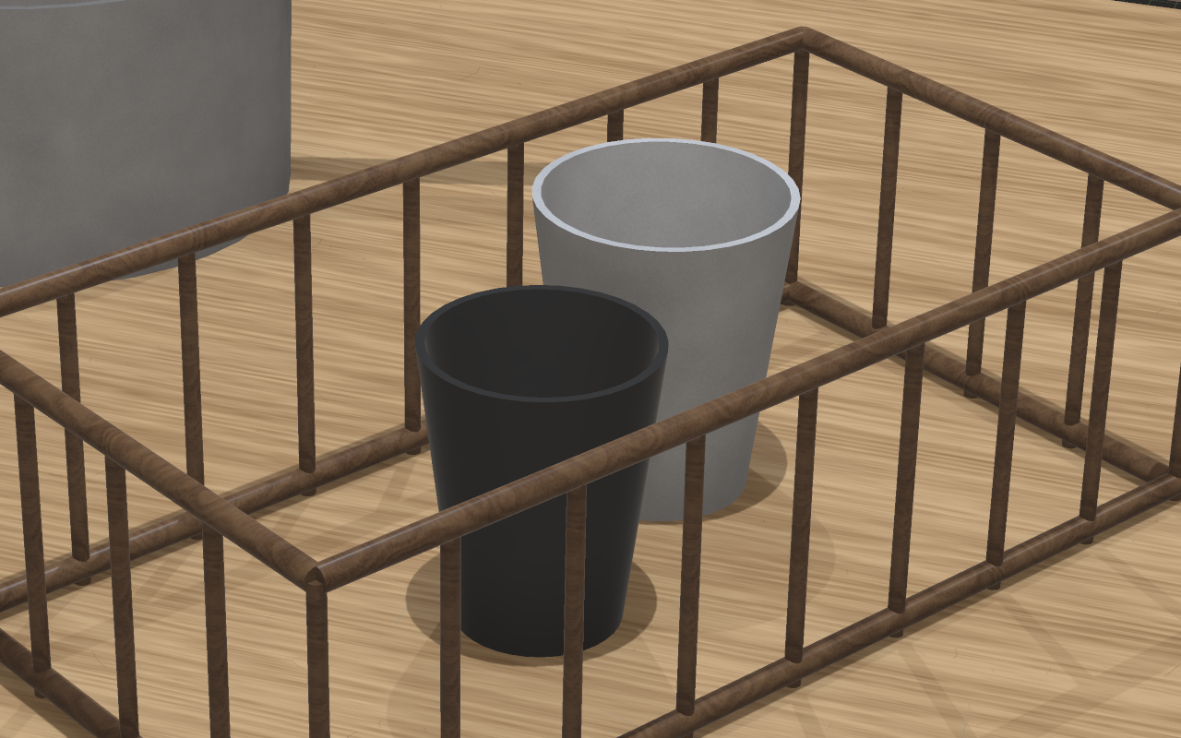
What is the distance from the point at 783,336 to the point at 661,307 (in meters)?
0.180

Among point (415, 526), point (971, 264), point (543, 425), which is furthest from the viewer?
point (971, 264)

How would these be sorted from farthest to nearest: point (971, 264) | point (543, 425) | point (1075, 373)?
point (971, 264) > point (1075, 373) > point (543, 425)

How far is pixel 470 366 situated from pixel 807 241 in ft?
0.964

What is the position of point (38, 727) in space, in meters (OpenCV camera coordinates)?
(-0.168, 0.109, 1.018)

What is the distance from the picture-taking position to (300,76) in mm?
1466

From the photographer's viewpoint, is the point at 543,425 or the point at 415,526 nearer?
the point at 415,526

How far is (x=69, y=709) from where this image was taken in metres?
1.015

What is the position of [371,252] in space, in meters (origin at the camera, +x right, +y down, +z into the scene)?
(-0.086, -0.046, 1.312)

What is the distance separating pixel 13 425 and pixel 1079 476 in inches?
14.76

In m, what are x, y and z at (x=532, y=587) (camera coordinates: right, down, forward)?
(-0.018, 0.068, 1.042)

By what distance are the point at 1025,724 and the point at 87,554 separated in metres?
0.306

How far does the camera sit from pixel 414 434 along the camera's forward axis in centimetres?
116.7

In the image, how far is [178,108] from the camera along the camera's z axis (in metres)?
1.267

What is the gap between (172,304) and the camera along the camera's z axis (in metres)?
1.269

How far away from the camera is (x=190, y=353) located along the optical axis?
1.084m

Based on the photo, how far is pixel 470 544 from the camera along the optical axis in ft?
3.421

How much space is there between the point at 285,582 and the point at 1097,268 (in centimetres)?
28.2

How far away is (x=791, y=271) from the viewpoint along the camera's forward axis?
1.272 metres

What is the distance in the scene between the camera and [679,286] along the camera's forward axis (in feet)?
3.541

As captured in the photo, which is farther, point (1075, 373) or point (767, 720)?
point (1075, 373)

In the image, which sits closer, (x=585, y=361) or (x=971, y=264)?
(x=585, y=361)

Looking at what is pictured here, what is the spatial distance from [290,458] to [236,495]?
0.154 feet
